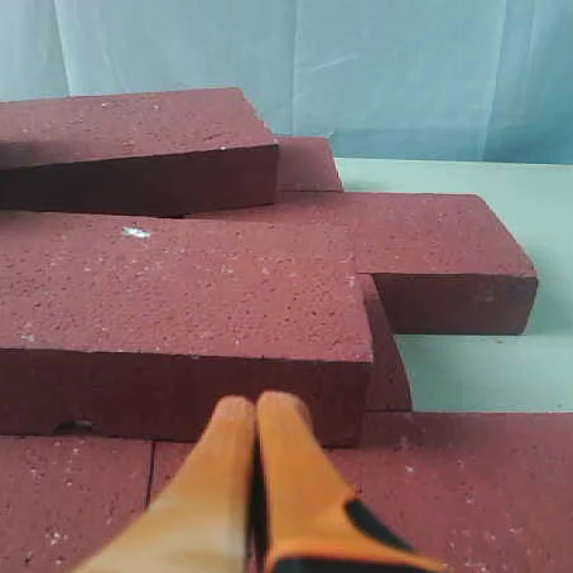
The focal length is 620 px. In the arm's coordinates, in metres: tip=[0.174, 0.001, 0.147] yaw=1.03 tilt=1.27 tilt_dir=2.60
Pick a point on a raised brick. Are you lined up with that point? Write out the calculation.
Raised brick: pixel (112, 309)
Spot straight below the gripper: below the picture
Offset right in the picture: about -0.062 m
Offset up in the picture: about 0.135 m
Picture right, in the arm's axes = (cos(yaw), sin(yaw)) = (cos(1.03), sin(1.03)) = (0.515, 0.857)
Picture up, in the arm's axes = (-sin(yaw), cos(yaw)) = (-0.857, 0.515)
Move = offset right * picture right + offset up * picture up = -0.062 * (0.515, 0.857) + 0.135 * (-0.857, 0.515) = (-0.148, 0.016) m
Target = tip + move = (0.174, 0.001) + (-0.148, 0.016) = (0.026, 0.017) m
Length of the move = sqrt((-0.148)^2 + 0.016^2) = 0.149 m
Lined up (within 0.02 m)? 0.149 >= 0.02, so no
